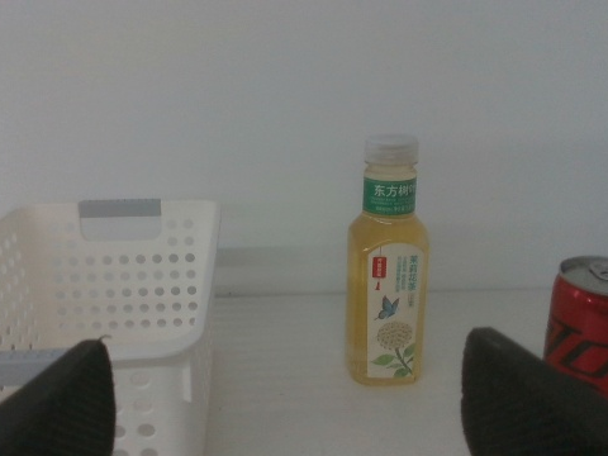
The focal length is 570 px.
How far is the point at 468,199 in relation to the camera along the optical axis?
0.639m

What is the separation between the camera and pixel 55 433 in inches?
3.45

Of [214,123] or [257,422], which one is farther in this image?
[214,123]

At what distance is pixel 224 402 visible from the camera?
1.539 ft

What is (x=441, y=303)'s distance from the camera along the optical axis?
64.0 centimetres

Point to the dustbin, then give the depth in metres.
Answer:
(117, 291), 0.516 metres

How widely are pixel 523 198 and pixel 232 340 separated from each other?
1.148 ft

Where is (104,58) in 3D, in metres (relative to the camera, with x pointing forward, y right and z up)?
(0.552, -0.195, 0.165)

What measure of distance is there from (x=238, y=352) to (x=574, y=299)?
30.6cm

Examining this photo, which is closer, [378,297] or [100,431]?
[100,431]

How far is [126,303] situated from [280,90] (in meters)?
0.258

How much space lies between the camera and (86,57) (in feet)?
1.805

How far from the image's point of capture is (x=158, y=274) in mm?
516

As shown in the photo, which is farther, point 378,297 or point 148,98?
point 148,98

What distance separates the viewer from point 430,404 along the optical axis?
469 mm

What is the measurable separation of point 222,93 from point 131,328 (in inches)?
9.74

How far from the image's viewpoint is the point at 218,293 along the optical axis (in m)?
0.657

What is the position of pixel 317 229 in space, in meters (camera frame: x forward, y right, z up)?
(0.639, 0.015, -0.002)
